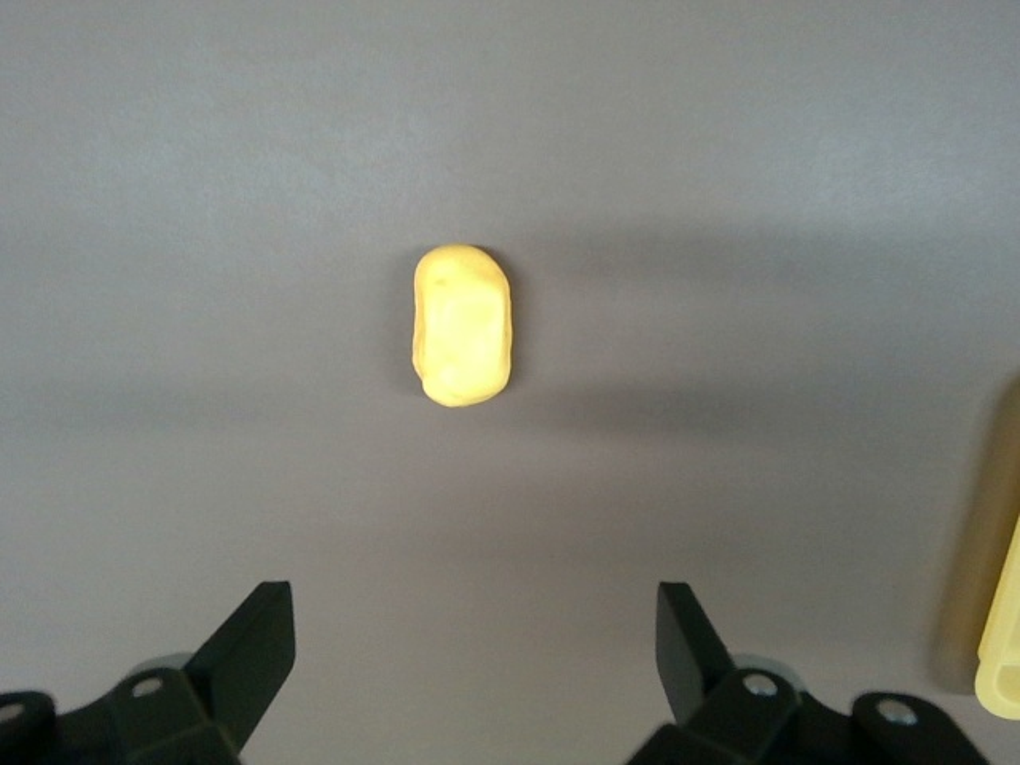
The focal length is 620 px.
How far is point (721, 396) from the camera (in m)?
0.380
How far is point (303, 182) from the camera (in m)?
0.346
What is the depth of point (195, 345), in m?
0.373
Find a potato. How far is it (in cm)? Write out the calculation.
Pixel: (464, 327)
Edge pixels: (462, 244), (462, 407)
Size in pixels = 407 - 244 = 163 px
Actual size ≈ 8.8 cm
Distance = focal length × actual size / size in pixels = 620 × 8.8 / 163 = 33.5 cm
